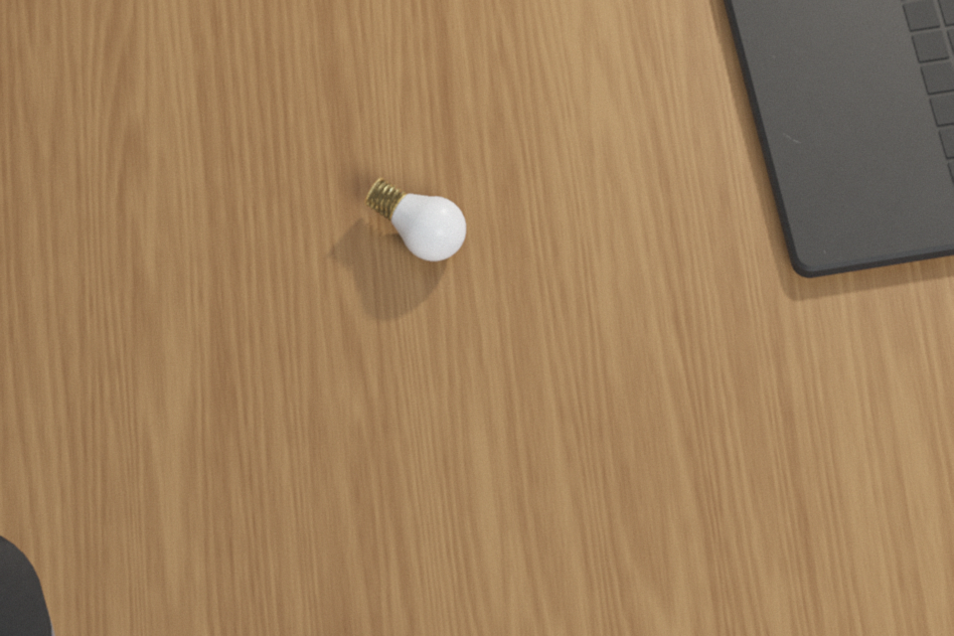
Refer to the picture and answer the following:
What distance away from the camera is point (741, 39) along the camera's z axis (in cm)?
163.3

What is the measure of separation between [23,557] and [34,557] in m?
0.204

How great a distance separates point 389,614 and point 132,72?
325 millimetres

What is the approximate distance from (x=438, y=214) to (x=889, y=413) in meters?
0.244

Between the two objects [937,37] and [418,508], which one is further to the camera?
[937,37]

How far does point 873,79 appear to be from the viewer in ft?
5.330

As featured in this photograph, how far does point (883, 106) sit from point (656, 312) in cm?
16.4

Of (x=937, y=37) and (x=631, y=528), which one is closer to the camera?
(x=631, y=528)

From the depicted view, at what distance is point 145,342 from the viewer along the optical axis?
1.563 meters

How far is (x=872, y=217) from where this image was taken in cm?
159.1

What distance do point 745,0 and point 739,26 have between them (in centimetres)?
1.6

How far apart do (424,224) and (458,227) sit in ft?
0.058

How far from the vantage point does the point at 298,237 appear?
1.590 meters

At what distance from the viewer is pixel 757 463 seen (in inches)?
60.82

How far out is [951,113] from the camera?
161.6cm

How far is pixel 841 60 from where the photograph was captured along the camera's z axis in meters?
1.629

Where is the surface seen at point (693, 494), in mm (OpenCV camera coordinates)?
(105, 86, 1537)

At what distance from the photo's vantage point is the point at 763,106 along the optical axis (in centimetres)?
161.6

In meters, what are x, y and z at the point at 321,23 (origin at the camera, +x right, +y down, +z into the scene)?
(-0.081, -0.154, 1.643)

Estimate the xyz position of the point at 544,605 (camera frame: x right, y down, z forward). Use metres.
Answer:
(0.032, 0.138, 1.510)
